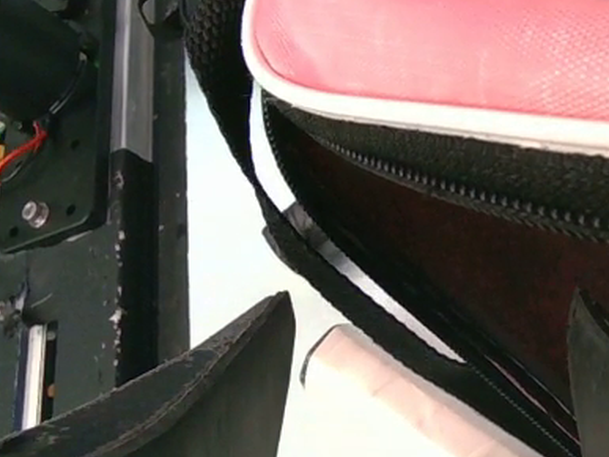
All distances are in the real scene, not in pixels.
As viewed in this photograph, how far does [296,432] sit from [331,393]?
0.074 ft

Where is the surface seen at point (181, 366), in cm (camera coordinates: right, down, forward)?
(-1.8, 2.1, 10.7)

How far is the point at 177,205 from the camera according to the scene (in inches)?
14.35

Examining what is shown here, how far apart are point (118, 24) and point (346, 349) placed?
265 millimetres

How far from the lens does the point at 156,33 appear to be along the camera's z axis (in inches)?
15.16

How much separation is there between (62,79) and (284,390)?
310mm

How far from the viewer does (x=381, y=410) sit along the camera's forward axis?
0.829 ft

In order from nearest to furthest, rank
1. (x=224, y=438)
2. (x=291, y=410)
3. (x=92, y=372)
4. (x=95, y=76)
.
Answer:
(x=224, y=438), (x=291, y=410), (x=92, y=372), (x=95, y=76)

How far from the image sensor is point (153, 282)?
357 mm

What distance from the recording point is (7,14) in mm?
374

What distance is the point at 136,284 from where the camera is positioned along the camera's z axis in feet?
1.173

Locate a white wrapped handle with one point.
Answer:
[439,430]

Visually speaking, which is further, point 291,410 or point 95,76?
point 95,76

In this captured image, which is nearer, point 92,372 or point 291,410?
point 291,410

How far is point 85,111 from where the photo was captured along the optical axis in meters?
0.403

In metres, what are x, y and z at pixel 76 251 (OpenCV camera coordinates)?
(-0.115, 0.012, 0.380)

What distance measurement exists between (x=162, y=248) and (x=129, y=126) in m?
0.079

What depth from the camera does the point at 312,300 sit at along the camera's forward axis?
0.971ft
